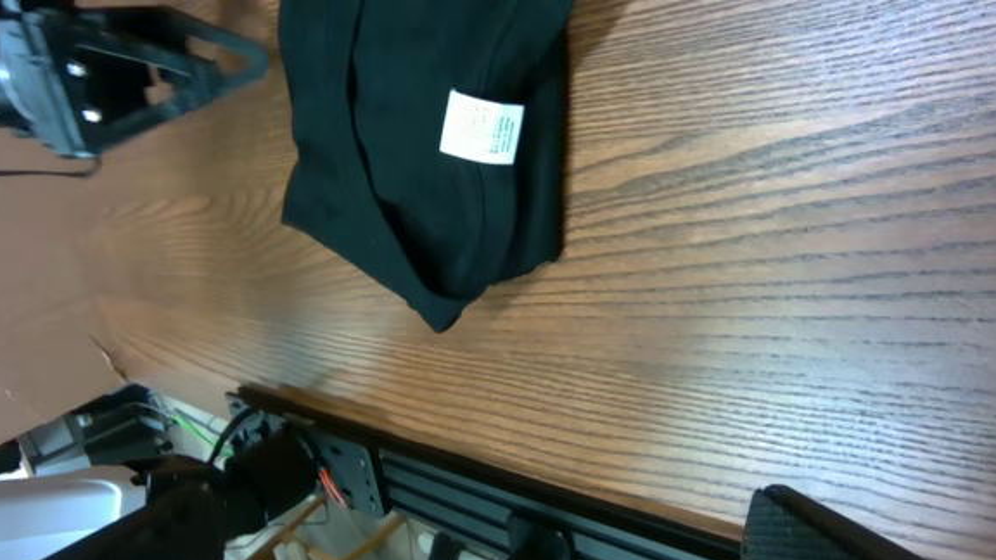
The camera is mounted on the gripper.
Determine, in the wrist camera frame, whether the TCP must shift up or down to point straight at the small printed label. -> In the picture, up.
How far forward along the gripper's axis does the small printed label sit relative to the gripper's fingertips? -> Approximately 17.8 cm.
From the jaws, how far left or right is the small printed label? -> My estimate is 0.3 cm to the left.
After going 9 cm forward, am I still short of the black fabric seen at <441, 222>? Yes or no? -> yes
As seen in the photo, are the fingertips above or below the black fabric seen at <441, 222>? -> In the photo, the fingertips are below the black fabric seen at <441, 222>.
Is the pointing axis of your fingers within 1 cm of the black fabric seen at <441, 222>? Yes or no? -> no
